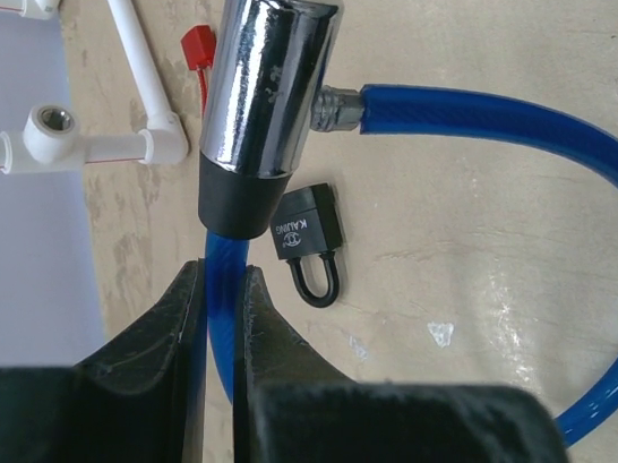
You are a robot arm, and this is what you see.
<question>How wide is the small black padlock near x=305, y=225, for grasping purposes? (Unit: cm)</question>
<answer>About 5.0 centimeters.</answer>
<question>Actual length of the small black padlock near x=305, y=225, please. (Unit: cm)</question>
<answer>About 8.9 centimeters.</answer>
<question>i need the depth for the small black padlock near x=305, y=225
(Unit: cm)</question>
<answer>About 34.8 centimeters.</answer>
